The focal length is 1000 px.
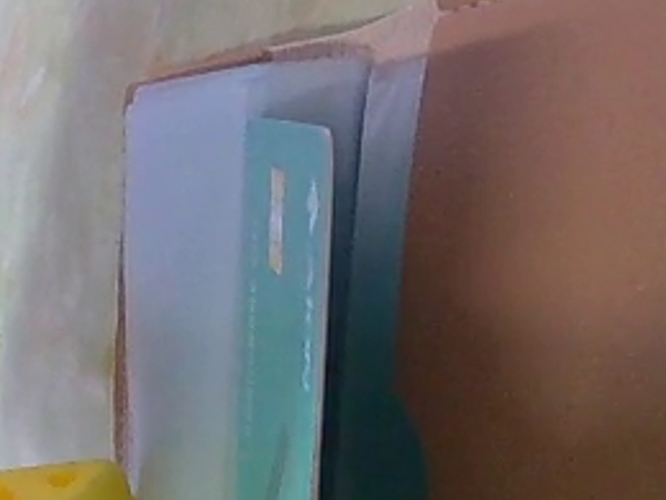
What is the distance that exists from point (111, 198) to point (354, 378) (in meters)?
0.112

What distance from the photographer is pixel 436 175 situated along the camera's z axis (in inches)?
4.53

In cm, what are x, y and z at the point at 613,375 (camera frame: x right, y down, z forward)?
(2.5, 1.1, 8.9)

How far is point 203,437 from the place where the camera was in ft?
0.487

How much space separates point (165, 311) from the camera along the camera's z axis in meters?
0.159

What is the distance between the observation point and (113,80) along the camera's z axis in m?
0.229

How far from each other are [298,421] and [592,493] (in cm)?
4.6

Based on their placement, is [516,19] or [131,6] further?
[131,6]

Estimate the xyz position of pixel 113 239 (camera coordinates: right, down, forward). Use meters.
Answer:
(-0.048, -0.002, 0.218)

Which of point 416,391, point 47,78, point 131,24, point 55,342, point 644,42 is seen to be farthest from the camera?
point 47,78

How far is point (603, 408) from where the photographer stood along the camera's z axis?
0.090 meters

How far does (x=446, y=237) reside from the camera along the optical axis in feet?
0.370

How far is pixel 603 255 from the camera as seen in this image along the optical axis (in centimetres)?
9.2

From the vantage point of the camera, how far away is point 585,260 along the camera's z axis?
0.093 m

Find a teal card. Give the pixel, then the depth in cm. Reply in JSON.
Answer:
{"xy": [285, 344], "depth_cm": 12.9}

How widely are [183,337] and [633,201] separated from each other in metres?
0.084

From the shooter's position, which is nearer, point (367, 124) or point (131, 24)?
point (367, 124)

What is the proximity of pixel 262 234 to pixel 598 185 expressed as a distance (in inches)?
2.07
